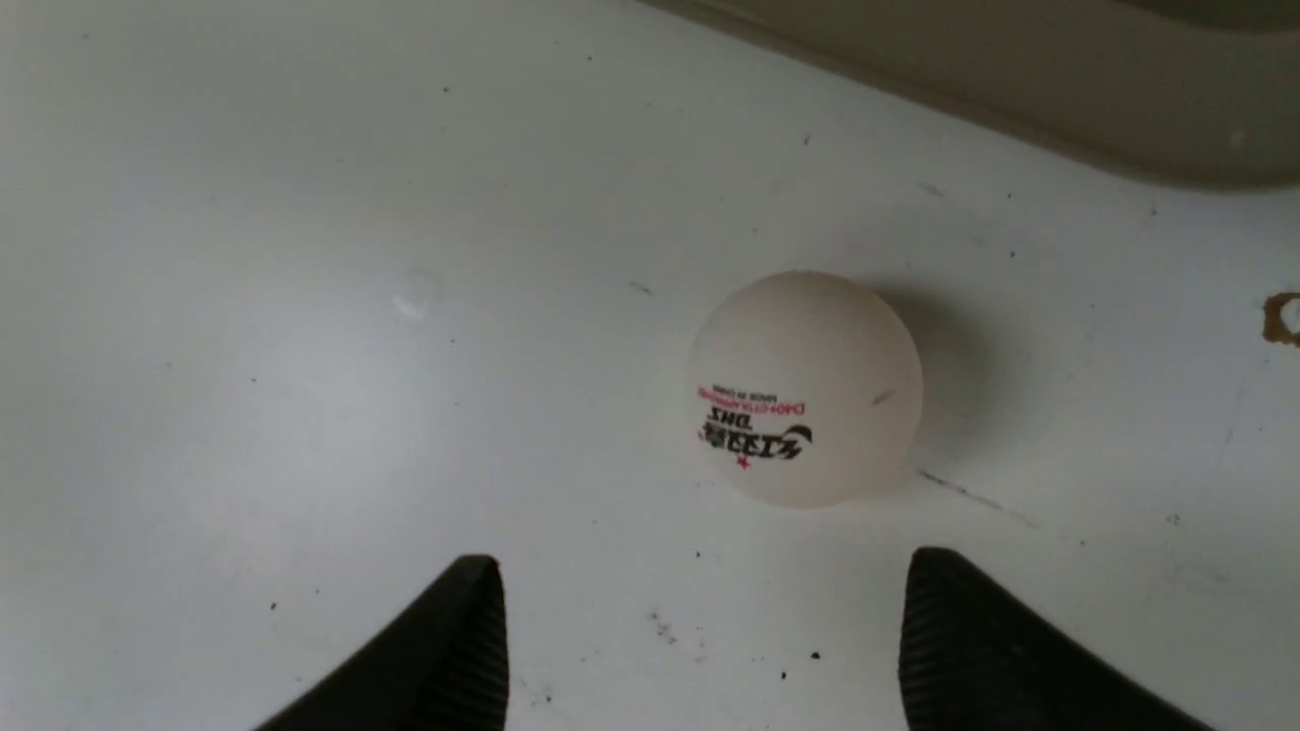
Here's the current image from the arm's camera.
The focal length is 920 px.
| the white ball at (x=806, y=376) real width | 0.038 m |
